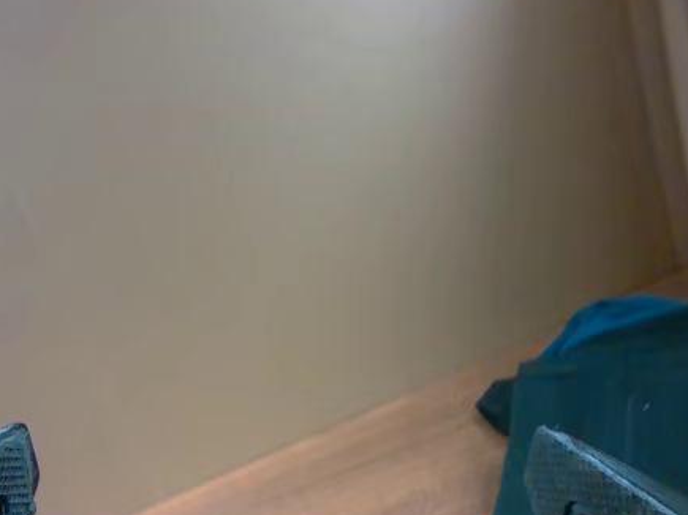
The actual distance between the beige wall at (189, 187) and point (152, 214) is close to 5 centimetres.
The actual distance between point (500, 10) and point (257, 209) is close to 36 centimetres.
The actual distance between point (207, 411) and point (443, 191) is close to 40 centimetres.
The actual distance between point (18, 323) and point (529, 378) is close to 54 centimetres.
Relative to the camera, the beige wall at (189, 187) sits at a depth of 57 centimetres.
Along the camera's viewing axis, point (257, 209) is 59 centimetres out.
